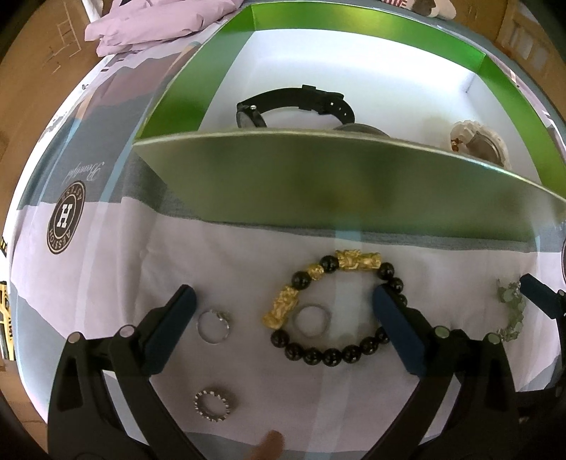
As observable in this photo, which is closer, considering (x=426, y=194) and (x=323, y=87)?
(x=426, y=194)

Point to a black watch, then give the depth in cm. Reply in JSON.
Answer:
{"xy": [293, 102], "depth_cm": 14.6}

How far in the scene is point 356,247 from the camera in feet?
0.376

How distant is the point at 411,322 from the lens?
7.0 centimetres

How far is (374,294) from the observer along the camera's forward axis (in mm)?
102

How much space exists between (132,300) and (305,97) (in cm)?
18.4

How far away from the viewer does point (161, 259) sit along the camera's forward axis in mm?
119

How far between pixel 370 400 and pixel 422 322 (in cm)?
5.9

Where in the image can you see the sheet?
(65, 218)

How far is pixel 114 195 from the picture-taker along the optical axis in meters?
0.142

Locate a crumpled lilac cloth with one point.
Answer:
(148,25)

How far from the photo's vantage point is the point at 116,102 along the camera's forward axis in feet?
0.667

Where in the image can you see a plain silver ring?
[313,320]

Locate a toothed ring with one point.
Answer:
[213,404]

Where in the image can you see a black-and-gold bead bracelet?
(336, 311)

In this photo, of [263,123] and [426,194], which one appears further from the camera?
[263,123]

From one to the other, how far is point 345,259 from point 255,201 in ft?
0.176

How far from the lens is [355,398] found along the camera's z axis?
0.084 m

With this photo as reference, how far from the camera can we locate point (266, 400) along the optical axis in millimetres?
88

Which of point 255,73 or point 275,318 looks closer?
point 275,318

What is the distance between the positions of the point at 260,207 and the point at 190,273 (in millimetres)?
58

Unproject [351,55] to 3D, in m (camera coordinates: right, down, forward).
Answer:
(0.074, -0.186, 0.176)

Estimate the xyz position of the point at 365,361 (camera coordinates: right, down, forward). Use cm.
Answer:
(4.3, 7.2, 9.2)
